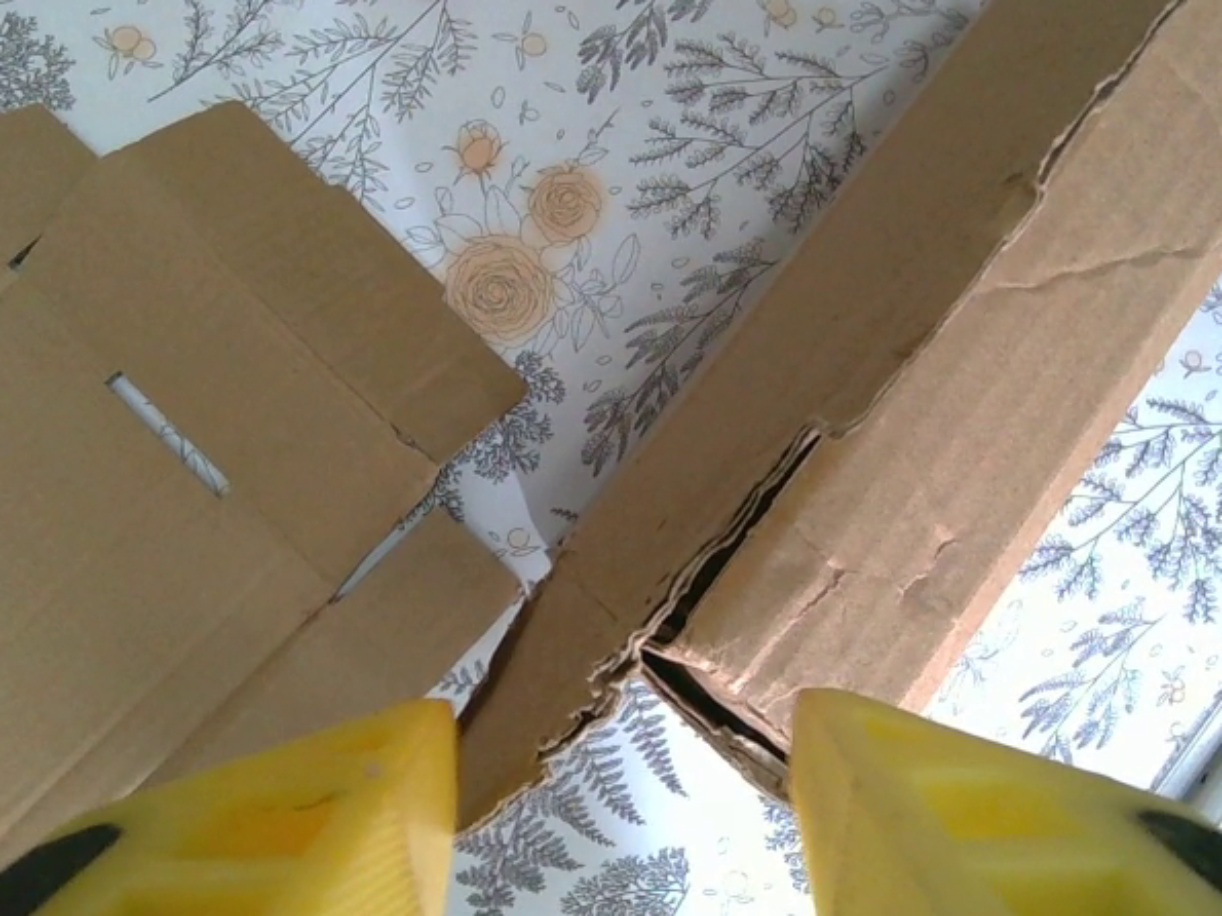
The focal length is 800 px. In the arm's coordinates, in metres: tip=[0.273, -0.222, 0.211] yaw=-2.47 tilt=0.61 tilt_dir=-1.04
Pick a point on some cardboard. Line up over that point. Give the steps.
Cardboard: pixel (140, 615)
Where the gripper would land: (570, 622)
Offset right in the picture: about -0.147 m
Offset up in the picture: about 0.005 m
Picture right, in the arm's axes = (cos(yaw), sin(yaw)) = (cos(-2.47), sin(-2.47)) = (-0.783, -0.622)
Picture up, in the arm's axes = (-sin(yaw), cos(yaw)) = (0.622, -0.783)
Move = offset right * picture right + offset up * picture up = -0.147 * (-0.783, -0.622) + 0.005 * (0.622, -0.783) = (0.118, 0.088) m
Goal = tip + move = (0.273, -0.222) + (0.118, 0.088) = (0.391, -0.134) m
Distance to move = sqrt(0.118^2 + 0.088^2) = 0.147 m
Lined up before moving (within 0.02 m)? 0.147 >= 0.02, so no
